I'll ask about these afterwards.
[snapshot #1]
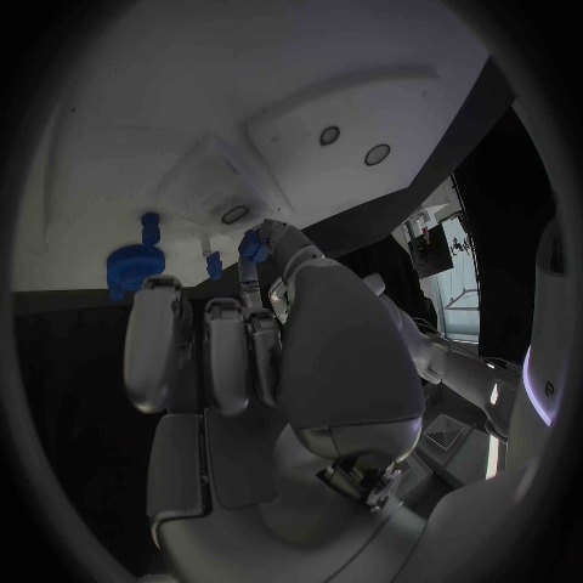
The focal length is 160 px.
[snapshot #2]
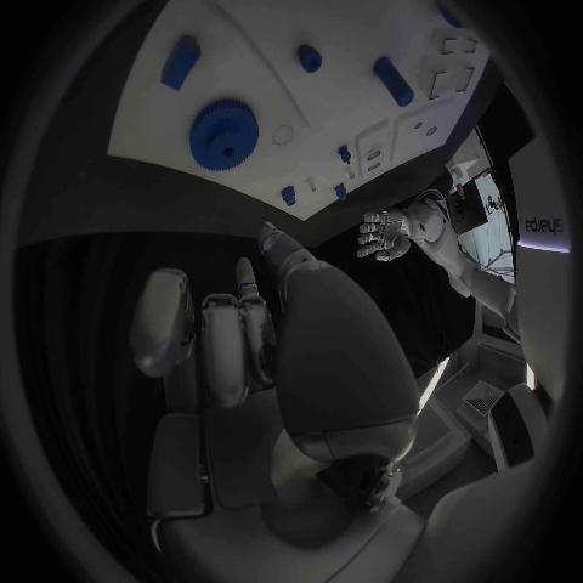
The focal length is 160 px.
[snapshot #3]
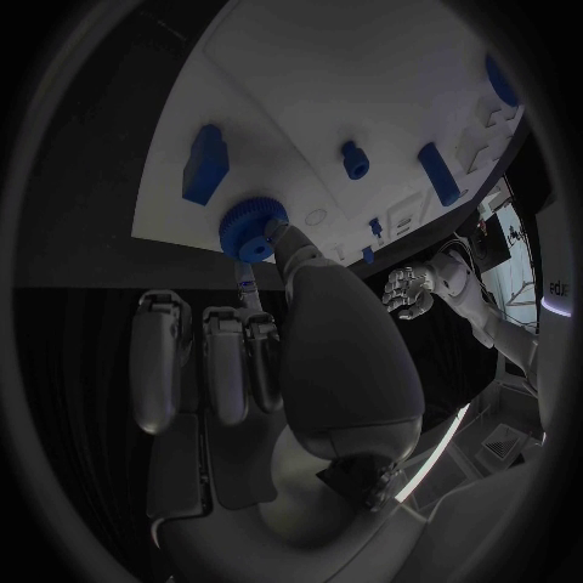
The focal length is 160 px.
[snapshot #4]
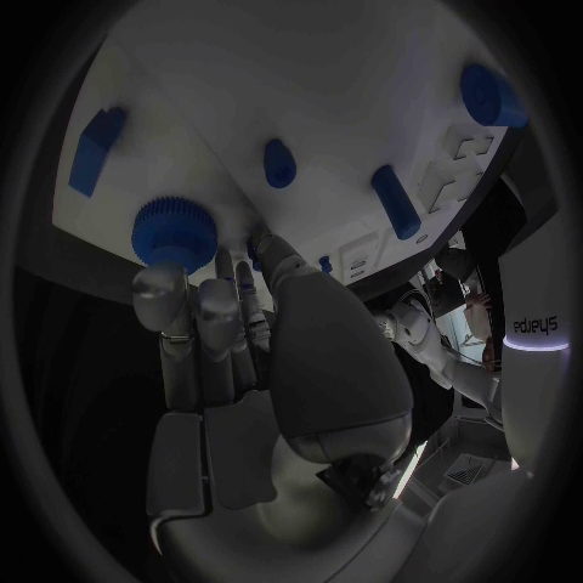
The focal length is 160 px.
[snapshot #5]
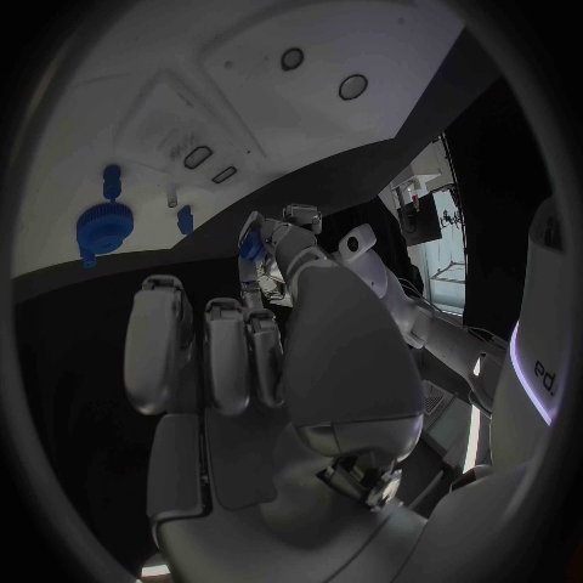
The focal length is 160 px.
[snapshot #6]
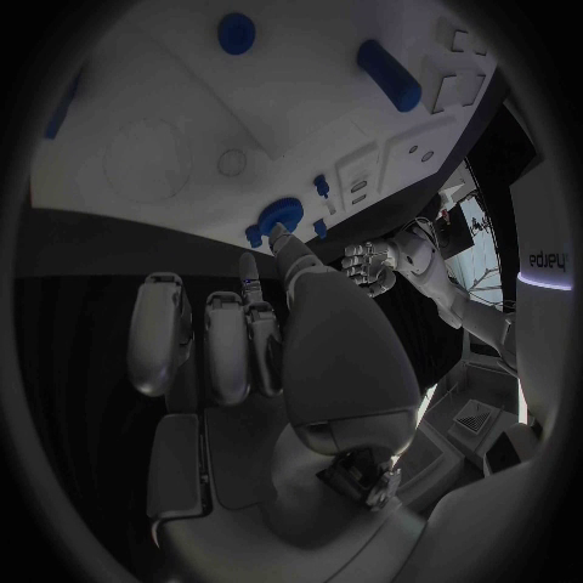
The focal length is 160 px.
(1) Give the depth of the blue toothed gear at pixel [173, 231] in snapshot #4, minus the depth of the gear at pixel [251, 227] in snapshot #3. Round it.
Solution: -4 cm.
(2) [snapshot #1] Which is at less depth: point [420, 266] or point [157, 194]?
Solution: Point [157, 194].
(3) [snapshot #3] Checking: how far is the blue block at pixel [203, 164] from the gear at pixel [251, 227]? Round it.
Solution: 7 cm.
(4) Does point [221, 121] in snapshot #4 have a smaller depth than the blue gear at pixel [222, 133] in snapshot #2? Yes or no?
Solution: Yes.
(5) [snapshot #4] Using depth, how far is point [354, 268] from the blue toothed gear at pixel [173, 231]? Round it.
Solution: 26 cm.
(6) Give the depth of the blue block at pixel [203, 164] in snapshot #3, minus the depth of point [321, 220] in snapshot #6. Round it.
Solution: -24 cm.
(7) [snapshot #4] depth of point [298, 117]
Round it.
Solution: 6 cm.
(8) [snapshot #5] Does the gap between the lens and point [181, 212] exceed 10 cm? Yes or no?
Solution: Yes.
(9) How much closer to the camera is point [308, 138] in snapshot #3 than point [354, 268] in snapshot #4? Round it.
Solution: 19 cm.
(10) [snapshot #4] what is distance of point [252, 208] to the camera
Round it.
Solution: 12 cm.
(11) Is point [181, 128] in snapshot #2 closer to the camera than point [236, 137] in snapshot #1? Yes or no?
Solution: No.
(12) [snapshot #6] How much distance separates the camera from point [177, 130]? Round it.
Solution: 7 cm.
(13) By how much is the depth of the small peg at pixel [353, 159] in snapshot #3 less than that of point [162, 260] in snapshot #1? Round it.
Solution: 6 cm.
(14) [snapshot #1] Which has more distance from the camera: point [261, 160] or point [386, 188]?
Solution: Point [386, 188].
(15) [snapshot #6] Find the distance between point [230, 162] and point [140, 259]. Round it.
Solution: 16 cm.
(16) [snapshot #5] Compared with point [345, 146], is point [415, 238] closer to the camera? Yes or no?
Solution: No.
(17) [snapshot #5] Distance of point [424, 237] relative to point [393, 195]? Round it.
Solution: 42 cm.
